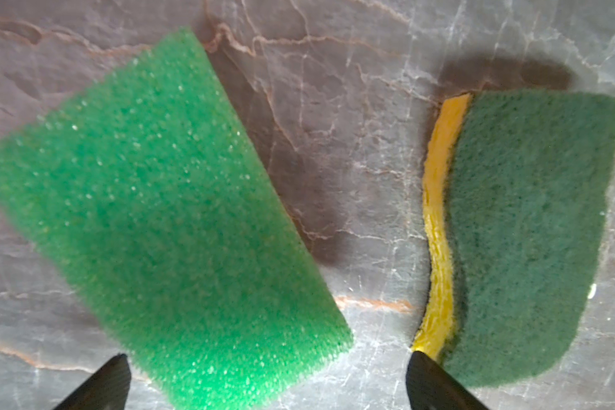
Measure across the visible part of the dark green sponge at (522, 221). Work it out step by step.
Physical size: about 11.3 cm
Opposite edges: (494, 386), (546, 89)
Size in the image = sqrt((546 - 494)^2 + (386 - 89)^2) = 302 px
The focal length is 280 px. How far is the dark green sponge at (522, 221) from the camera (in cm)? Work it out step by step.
Distance from the camera = focal length * physical size / size in the image = 280 * 11.3 / 302 = 10.5 cm
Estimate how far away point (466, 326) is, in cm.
11.3
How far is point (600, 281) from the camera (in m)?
0.15
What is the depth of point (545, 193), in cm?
10.3
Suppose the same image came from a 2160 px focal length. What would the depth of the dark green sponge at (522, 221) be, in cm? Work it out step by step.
Distance from the camera = focal length * physical size / size in the image = 2160 * 11.3 / 302 = 80.8 cm
